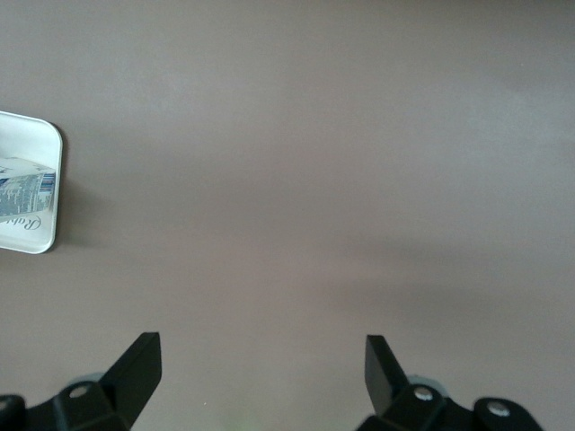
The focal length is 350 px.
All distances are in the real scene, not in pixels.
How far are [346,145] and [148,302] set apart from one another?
1.401ft

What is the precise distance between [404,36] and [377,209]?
26.6 centimetres

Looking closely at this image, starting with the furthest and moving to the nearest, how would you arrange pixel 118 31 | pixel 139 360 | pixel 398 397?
pixel 118 31 > pixel 139 360 > pixel 398 397

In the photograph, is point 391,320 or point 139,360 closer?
point 139,360

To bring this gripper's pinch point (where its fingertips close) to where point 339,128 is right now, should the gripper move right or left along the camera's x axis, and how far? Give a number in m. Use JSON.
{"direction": "right", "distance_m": 0.088}

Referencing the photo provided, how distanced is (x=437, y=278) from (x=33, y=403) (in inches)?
30.13

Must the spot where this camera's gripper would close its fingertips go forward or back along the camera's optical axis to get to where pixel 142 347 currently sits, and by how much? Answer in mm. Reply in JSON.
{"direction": "back", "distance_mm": 30}

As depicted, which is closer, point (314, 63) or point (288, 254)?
point (314, 63)

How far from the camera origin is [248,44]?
1.709 ft

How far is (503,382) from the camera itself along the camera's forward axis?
62.4 cm

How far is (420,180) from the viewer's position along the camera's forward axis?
1.833 feet

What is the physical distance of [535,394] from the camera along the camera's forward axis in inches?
24.70

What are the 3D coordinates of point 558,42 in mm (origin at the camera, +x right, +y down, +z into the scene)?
(404, -262, 519)

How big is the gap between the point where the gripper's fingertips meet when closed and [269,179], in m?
0.414

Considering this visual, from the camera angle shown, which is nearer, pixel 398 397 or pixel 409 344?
pixel 398 397

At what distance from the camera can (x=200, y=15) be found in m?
0.514

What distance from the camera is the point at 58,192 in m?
0.564

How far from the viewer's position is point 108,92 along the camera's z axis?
53.5 centimetres

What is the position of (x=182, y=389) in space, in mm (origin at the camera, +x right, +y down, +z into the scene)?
(-196, 317, 633)

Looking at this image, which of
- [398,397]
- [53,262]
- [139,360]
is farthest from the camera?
[53,262]

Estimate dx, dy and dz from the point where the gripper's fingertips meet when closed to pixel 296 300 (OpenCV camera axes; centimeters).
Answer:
(2.3, 8.4, 43.5)

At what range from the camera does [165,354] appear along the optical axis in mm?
620

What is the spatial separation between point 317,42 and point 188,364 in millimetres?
583

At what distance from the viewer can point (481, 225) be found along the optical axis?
0.572 metres

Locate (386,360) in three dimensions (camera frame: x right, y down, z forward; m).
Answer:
(0.035, 0.052, 0.125)

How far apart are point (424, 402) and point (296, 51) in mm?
521

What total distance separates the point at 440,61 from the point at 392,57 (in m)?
0.075
